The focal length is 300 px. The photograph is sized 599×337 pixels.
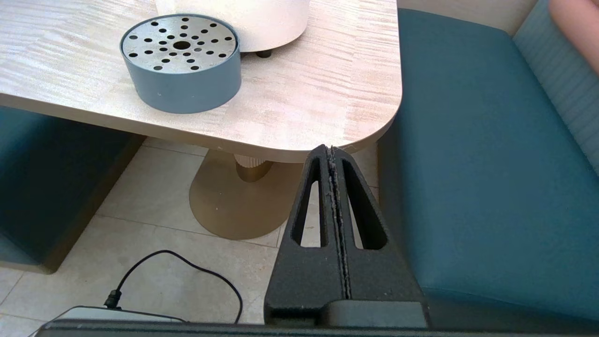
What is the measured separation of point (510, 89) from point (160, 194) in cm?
115.5

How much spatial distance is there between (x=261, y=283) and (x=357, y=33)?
704 millimetres

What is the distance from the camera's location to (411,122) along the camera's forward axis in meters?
0.771

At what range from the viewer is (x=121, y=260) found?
86.3 centimetres

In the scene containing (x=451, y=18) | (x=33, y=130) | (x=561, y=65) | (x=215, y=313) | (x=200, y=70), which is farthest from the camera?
(x=451, y=18)

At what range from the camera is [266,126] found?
0.318m

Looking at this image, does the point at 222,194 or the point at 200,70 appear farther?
the point at 222,194

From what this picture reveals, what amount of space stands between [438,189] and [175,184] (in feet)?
2.725

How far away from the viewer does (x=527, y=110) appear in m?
0.830

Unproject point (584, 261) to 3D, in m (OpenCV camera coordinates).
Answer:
(0.545, 0.177, 0.569)

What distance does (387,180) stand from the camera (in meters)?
0.820

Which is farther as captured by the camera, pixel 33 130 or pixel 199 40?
pixel 33 130

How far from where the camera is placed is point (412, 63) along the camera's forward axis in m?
0.940

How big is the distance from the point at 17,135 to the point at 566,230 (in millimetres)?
1169

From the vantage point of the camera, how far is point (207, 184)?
1032 millimetres

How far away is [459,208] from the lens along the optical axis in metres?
0.609

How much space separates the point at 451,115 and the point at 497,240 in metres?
0.358

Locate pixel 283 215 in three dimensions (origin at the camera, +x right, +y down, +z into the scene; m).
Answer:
(-0.059, 0.153, 1.003)

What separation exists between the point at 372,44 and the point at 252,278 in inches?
27.54

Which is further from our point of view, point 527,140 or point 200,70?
point 527,140

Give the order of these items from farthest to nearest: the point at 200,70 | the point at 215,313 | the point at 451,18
the point at 451,18, the point at 215,313, the point at 200,70

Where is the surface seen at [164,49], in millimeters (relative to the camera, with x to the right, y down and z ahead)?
(-140, -123, 307)

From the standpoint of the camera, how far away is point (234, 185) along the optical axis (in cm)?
103.7
